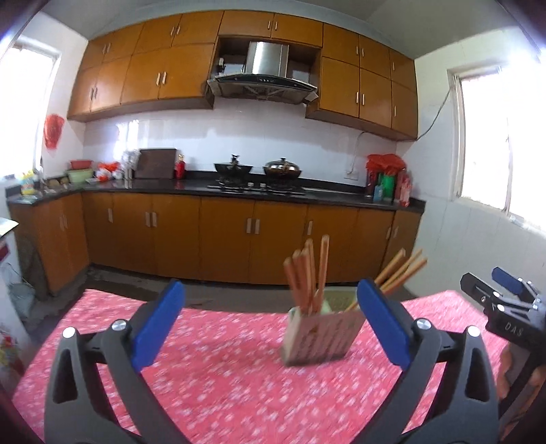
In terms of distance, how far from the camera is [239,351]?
1.147ft

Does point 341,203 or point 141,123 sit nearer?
point 341,203

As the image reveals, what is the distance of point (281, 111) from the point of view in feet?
5.99

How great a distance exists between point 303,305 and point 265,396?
6.95 inches

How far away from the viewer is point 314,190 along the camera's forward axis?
1.94 m

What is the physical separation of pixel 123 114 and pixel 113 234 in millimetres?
1291

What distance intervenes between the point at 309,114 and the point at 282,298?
1.63 m

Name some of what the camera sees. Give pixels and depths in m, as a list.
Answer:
- stove (257, 187): 1.583 m
- red flowered tablecloth (221, 382): 0.271 m
- dark counter (191, 188): 1.440 m
- slatted wooden utensil holder (320, 334): 0.304 m

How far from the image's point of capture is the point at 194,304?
1.37 m

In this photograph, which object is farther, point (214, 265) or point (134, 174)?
point (134, 174)

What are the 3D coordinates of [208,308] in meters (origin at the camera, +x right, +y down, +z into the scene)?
(-0.445, 0.599, 1.347)

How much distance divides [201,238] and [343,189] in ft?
4.84

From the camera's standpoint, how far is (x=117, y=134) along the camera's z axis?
1.67 metres

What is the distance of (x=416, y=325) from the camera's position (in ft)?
0.21

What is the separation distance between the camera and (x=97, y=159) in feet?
5.53

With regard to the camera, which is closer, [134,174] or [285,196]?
[285,196]

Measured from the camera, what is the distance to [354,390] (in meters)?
0.26

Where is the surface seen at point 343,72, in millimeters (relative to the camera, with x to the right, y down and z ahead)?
(630, -1331, 1424)
